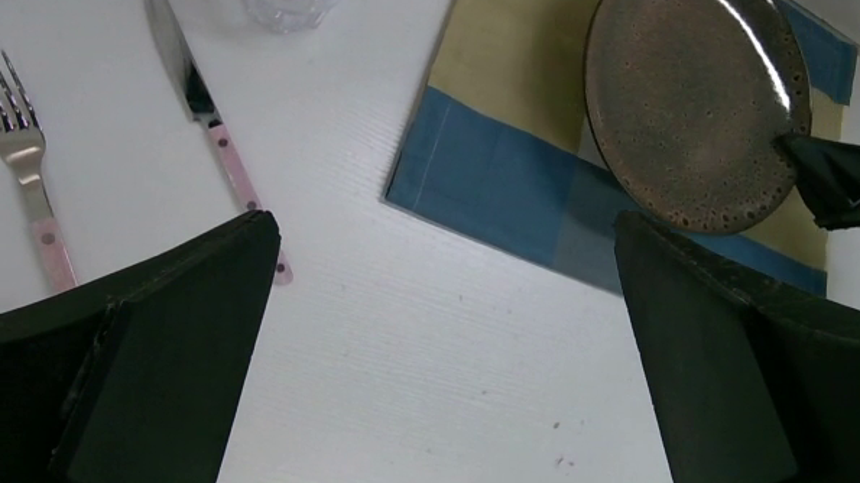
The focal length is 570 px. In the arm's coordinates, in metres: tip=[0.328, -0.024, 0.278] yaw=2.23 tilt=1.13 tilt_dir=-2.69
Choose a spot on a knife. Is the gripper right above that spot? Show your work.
Knife: at (203, 109)
Going straight down, the gripper lands at: (308, 253)
Offset right in the picture ≈ -0.074 m
Offset up in the picture ≈ 0.094 m
Picture right, in the arm's axes = (cos(yaw), sin(yaw)) = (cos(2.23), sin(2.23)) = (-0.612, 0.790)
Picture up, in the arm's axes = (-sin(yaw), cos(yaw)) = (-0.790, -0.612)
Move = offset right × picture right + offset up × picture up = -0.074 × (-0.612, 0.790) + 0.094 × (-0.790, -0.612) = (-0.029, -0.116) m
Goal = tip + move = (0.328, -0.024) + (-0.029, -0.116) = (0.299, -0.140) m
Distance to move = √((-0.029)² + (-0.116)²) = 0.120 m
Lined up (within 0.02 m)? 0.120 ≥ 0.02, so no
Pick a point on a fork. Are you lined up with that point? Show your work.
Fork: at (32, 174)
Going straight down, the gripper lands at: (308, 253)
Offset right in the picture ≈ -0.164 m
Offset up in the picture ≈ 0.046 m
Picture right, in the arm's axes = (cos(yaw), sin(yaw)) = (cos(2.23), sin(2.23)) = (-0.612, 0.790)
Picture up, in the arm's axes = (-sin(yaw), cos(yaw)) = (-0.790, -0.612)
Move = offset right × picture right + offset up × picture up = -0.164 × (-0.612, 0.790) + 0.046 × (-0.790, -0.612) = (0.064, -0.158) m
Goal = tip + move = (0.328, -0.024) + (0.064, -0.158) = (0.392, -0.182) m
Distance to move = √(0.064² + (-0.158)²) = 0.170 m
Lined up (within 0.02 m)? 0.170 ≥ 0.02, so no
